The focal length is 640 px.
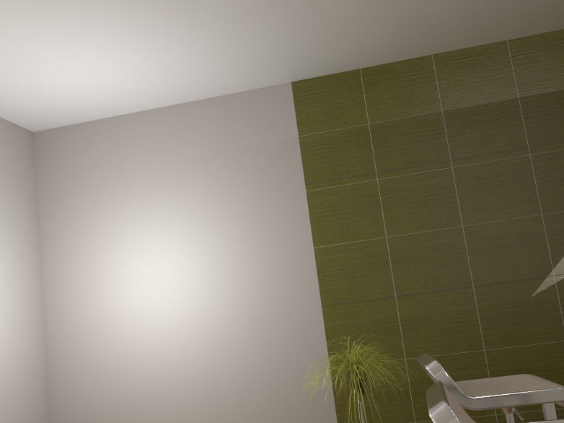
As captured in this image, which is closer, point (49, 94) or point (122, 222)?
point (49, 94)

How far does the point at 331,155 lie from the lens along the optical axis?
15.2 feet

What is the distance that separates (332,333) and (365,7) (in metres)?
2.17

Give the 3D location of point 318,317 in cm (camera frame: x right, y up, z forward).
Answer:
(26, -75, 451)

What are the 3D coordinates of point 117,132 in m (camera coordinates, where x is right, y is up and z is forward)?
(-1.29, 0.62, 5.01)

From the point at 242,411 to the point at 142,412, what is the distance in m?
0.75

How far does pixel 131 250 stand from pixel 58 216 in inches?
27.1

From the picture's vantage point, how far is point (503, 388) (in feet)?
6.47

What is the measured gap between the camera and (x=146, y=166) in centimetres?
492

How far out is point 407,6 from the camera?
3802 millimetres

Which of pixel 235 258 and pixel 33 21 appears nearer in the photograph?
pixel 33 21

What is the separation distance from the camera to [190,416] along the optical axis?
15.0ft

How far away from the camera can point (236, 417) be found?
4520 millimetres

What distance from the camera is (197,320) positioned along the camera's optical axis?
467 centimetres

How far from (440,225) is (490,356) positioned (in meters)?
0.92

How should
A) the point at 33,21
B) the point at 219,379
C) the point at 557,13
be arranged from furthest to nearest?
the point at 219,379 → the point at 557,13 → the point at 33,21

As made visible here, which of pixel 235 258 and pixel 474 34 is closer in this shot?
pixel 474 34

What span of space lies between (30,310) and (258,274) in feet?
5.65

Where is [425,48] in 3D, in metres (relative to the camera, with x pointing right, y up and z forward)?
(1.00, 1.14, 4.46)

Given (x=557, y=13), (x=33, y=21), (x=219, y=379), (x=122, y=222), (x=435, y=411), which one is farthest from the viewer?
(x=122, y=222)

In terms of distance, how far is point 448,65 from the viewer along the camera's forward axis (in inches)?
180

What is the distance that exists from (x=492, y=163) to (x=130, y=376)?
301 cm

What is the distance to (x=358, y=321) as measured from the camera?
4.45 meters
